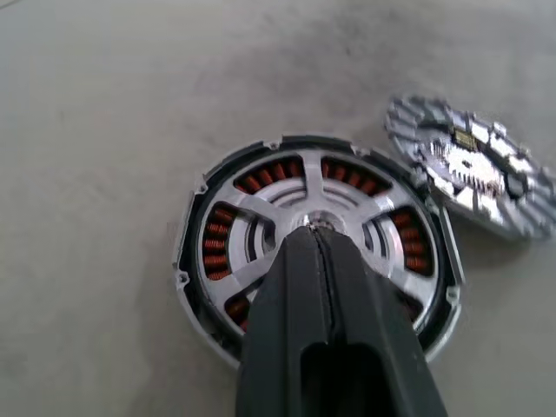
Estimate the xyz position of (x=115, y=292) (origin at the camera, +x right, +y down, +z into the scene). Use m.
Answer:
(-0.053, 0.027, 0.111)

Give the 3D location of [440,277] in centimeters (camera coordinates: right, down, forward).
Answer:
(5.0, 2.1, 10.5)

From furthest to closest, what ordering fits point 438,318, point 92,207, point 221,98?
point 221,98 → point 92,207 → point 438,318

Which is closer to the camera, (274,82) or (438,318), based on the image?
(438,318)

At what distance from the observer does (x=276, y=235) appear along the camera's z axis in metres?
0.107

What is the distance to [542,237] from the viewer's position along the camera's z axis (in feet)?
0.448

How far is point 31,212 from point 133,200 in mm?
36

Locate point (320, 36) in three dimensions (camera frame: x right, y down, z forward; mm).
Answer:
(26, -108, 212)

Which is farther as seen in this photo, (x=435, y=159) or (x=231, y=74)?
(x=231, y=74)

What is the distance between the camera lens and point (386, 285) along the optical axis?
0.069 meters

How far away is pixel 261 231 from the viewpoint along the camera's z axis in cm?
11.2

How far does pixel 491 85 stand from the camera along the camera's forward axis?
0.192 metres

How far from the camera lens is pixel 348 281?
66mm

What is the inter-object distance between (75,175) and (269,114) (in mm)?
90

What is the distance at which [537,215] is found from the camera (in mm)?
131

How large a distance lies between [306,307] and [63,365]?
81 millimetres

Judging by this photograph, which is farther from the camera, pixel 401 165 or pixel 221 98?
pixel 221 98

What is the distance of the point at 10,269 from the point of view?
0.365 feet

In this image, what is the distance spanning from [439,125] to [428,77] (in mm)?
59

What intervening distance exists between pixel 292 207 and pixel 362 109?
0.091 m

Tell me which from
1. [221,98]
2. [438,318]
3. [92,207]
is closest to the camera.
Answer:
[438,318]

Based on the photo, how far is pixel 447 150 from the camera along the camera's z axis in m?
0.144
